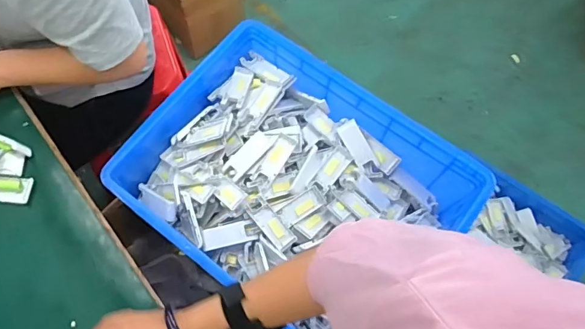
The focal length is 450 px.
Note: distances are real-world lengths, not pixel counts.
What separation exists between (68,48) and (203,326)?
0.495 meters

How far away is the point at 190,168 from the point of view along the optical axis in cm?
82.9

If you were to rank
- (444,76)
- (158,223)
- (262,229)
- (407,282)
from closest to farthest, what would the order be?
(407,282)
(158,223)
(262,229)
(444,76)

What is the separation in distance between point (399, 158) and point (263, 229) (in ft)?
0.971

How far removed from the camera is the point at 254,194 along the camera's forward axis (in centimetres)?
82.1

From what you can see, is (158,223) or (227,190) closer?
(158,223)

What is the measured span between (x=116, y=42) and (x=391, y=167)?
536mm

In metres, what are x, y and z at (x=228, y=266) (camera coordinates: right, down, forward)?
(-0.121, 0.193, 0.823)

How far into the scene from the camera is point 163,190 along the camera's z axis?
0.822 meters

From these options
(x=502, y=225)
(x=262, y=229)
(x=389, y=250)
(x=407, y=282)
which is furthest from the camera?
(x=502, y=225)

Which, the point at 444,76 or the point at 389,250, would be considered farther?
the point at 444,76

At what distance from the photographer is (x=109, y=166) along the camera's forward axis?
757 millimetres

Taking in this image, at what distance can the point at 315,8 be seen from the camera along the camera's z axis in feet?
7.215

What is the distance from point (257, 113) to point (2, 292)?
0.510 metres

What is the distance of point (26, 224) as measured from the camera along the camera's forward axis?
0.651 meters

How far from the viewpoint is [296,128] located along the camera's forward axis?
0.868 metres

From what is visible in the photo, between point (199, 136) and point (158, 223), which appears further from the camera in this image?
point (199, 136)

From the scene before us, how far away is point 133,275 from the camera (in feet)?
2.021

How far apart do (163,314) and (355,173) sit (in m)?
0.509

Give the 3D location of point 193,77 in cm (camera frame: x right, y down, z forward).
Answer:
(-18.4, -15.9, 83.4)

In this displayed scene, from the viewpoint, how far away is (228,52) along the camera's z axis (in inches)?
34.74

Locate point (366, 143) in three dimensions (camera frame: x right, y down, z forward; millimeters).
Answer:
(140, -38, 880)

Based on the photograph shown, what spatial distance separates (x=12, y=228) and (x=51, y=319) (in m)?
0.161
